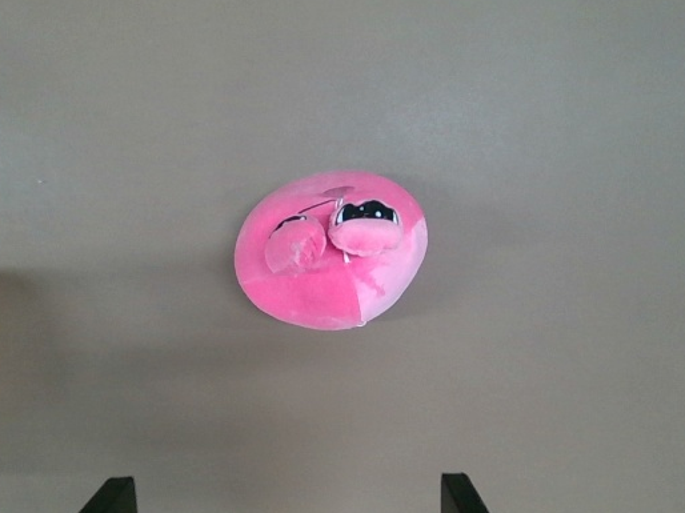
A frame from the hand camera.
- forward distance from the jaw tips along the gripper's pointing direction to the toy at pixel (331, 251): 26.1 cm
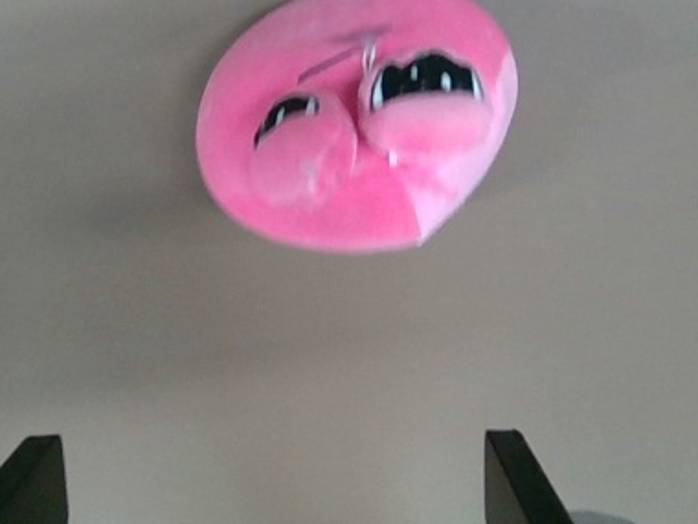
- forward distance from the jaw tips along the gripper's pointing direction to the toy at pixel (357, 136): 16.6 cm
